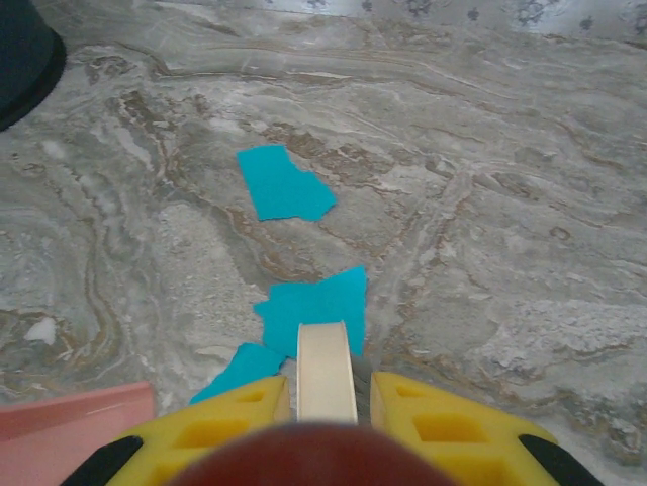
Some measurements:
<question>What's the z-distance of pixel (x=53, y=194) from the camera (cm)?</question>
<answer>32.8 centimeters.</answer>
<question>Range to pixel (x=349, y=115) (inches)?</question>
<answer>14.5 inches.</answer>
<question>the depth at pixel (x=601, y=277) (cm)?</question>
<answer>27.6 centimeters.</answer>
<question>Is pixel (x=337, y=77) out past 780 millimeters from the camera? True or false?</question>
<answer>False.</answer>
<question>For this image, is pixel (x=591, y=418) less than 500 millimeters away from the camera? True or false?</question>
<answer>True.</answer>
